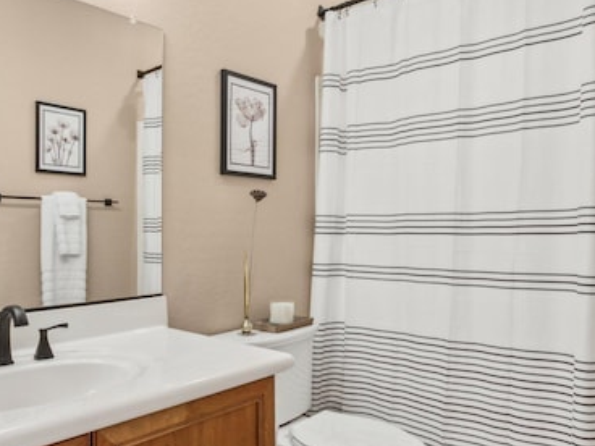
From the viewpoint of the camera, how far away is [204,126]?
1.94 meters

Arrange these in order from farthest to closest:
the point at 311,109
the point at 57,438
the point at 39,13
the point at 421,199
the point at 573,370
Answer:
the point at 311,109, the point at 421,199, the point at 573,370, the point at 39,13, the point at 57,438

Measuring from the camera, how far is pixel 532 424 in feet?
5.97

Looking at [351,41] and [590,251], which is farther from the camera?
[351,41]

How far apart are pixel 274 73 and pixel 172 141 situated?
666 millimetres

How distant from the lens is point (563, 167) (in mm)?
1773

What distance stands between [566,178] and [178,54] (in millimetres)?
1410

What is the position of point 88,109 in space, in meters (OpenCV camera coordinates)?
(-0.65, -0.35, 1.55)

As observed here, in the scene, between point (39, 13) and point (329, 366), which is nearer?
point (39, 13)

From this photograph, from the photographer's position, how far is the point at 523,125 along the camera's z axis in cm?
186

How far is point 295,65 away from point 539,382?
1.63 metres

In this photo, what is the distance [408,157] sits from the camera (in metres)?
2.14

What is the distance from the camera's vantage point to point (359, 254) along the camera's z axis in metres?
2.26

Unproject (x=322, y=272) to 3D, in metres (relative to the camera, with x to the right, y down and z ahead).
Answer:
(0.11, 0.23, 2.34)

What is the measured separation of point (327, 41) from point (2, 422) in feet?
6.80

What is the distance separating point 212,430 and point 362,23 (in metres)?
1.85

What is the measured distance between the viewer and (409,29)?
216 cm

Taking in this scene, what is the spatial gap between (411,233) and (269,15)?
3.65 ft

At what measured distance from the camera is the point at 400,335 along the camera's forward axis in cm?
214

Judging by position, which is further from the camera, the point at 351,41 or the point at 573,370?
the point at 351,41

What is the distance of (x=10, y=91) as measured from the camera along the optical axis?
1371mm

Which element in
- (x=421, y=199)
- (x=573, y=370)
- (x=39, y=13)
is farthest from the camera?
(x=421, y=199)

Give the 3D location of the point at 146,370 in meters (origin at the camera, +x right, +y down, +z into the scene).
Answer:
(-0.36, 0.36, 1.20)
